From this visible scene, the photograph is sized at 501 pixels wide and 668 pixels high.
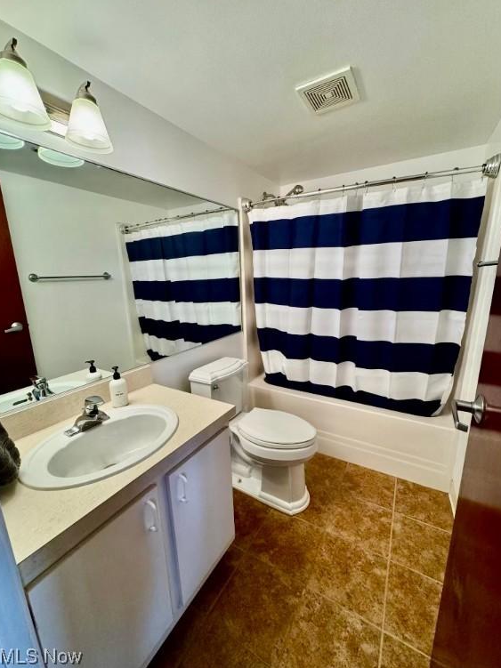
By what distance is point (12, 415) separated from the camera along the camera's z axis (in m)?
0.92

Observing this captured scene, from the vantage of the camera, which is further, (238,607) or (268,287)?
(268,287)

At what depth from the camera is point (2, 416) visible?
894 millimetres

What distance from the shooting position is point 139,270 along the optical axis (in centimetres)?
139

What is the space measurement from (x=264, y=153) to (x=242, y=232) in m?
0.54

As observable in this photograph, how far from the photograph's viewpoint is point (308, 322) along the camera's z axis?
2015mm

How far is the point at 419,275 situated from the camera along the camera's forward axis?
5.23 feet

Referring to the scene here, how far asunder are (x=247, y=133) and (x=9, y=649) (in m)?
2.08

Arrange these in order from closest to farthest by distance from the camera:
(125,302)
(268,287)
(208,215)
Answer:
(125,302) < (208,215) < (268,287)

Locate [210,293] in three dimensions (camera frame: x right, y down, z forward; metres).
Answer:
(-0.29, -0.30, 1.92)

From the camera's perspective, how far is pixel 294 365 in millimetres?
2102

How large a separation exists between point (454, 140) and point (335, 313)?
1.29 metres

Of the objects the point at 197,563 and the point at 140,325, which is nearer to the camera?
the point at 197,563

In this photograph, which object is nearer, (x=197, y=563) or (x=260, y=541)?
(x=197, y=563)

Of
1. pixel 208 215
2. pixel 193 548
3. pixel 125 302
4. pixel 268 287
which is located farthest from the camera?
pixel 268 287

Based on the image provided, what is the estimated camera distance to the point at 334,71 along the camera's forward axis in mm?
1117

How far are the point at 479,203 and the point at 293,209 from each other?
106 centimetres

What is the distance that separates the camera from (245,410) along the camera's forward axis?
2.06 meters

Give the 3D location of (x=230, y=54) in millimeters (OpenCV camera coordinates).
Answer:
(-77, -1085, 1037)

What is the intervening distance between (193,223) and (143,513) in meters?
1.56

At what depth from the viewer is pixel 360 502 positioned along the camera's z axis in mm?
1590

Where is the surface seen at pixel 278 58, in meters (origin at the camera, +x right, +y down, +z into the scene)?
(0.11, -1.09, 1.05)

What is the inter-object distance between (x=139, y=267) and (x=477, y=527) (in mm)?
1552
